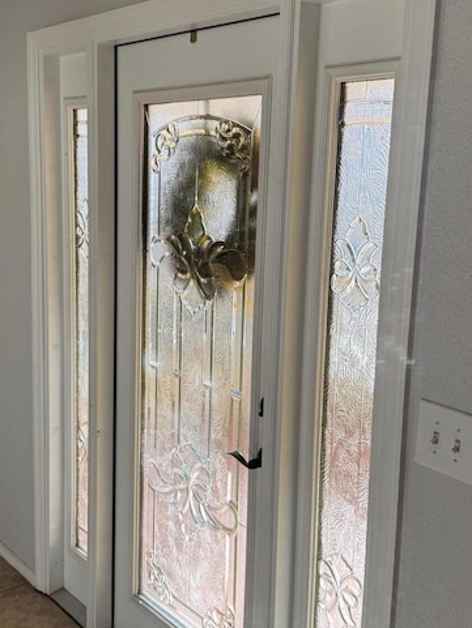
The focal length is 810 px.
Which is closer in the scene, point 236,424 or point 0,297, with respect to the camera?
point 236,424

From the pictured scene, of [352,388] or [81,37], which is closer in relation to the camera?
[352,388]

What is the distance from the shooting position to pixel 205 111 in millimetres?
2143

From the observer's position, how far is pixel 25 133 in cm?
280

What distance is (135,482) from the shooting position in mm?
2594

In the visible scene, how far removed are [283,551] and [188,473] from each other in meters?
0.45

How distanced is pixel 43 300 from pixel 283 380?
1.19m

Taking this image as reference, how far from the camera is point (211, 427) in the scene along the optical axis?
2.27 meters

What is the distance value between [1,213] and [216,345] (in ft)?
4.10

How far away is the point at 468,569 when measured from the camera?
158 centimetres

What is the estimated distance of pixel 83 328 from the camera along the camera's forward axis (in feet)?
9.16

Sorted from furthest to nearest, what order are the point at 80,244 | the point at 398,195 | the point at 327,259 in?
the point at 80,244 → the point at 327,259 → the point at 398,195

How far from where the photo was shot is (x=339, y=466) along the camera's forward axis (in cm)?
193

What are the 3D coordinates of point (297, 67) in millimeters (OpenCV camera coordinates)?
(134, -545, 1789)

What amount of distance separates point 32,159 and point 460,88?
1.70m

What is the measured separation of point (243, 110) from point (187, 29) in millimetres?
287

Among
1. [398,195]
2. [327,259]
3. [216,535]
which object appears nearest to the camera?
[398,195]

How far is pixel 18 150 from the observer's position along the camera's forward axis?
285 centimetres

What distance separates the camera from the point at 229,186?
2.11m

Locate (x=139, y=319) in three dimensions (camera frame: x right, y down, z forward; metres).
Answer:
(-0.30, 0.02, 2.48)

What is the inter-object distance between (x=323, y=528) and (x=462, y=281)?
0.78 meters

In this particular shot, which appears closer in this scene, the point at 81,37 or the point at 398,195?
the point at 398,195

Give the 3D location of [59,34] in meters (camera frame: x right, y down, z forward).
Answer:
(-0.56, -0.89, 2.53)
